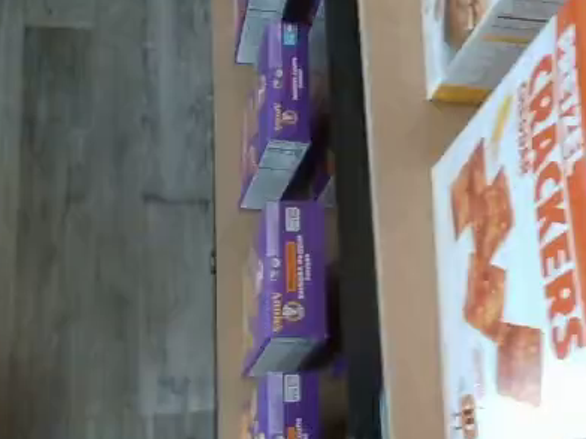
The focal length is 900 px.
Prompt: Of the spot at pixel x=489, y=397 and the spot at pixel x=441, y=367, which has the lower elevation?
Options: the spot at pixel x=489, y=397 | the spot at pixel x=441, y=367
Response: the spot at pixel x=441, y=367

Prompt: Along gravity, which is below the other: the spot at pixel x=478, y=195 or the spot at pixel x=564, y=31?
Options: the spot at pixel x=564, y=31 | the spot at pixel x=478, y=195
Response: the spot at pixel x=478, y=195

